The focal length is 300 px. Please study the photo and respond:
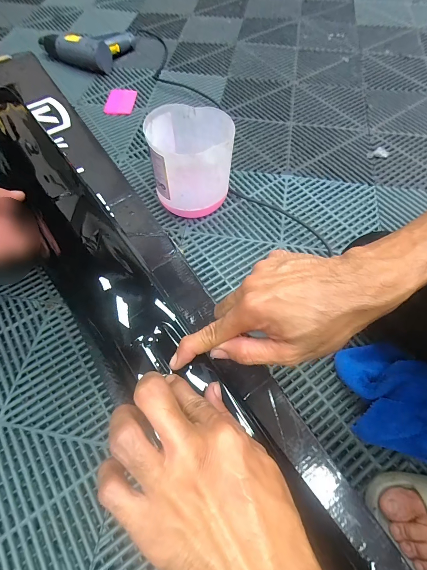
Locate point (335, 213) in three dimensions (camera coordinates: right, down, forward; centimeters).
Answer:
(26.0, -15.2, 62.8)

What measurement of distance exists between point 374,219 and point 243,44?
0.83m

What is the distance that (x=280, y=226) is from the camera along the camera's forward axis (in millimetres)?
609

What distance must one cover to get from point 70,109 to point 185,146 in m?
0.23

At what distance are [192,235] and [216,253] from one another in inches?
2.57

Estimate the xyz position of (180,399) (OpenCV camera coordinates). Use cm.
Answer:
(-2.5, 8.5, 21.9)

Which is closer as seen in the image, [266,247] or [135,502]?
[135,502]

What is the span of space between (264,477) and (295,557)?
38 mm

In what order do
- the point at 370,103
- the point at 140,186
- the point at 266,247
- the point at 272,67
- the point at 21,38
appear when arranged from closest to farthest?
1. the point at 266,247
2. the point at 140,186
3. the point at 370,103
4. the point at 272,67
5. the point at 21,38

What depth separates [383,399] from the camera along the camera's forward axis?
1.290 ft

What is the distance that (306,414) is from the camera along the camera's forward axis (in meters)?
0.45

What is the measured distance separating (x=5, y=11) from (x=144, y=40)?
1.996ft

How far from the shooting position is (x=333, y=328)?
0.22 meters

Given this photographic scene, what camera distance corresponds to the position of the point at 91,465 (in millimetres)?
417

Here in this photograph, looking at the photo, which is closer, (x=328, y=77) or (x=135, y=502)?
(x=135, y=502)

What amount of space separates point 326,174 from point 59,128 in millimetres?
559

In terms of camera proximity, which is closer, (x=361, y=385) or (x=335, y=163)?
(x=361, y=385)

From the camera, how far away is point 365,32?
105.9 centimetres

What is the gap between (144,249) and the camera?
0.40m

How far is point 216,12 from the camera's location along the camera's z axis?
1165 mm

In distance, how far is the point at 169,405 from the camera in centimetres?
16.9

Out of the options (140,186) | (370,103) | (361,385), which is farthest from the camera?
(370,103)

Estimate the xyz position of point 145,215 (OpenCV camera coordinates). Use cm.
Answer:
(-9.9, -10.1, 43.4)
